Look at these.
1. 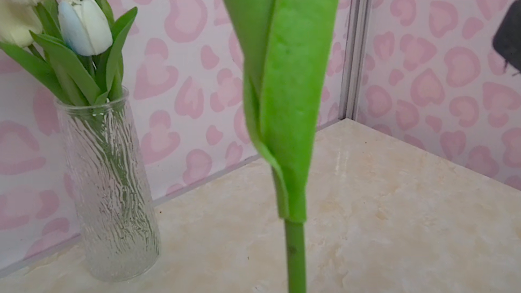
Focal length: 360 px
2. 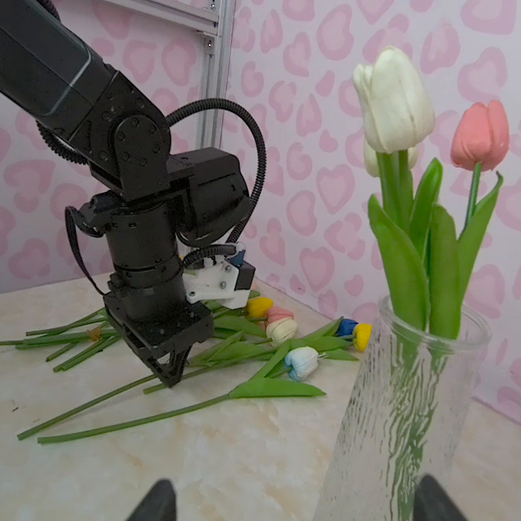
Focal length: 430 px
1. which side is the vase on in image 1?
Left
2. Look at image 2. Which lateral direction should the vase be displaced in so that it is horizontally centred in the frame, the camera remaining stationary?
Left
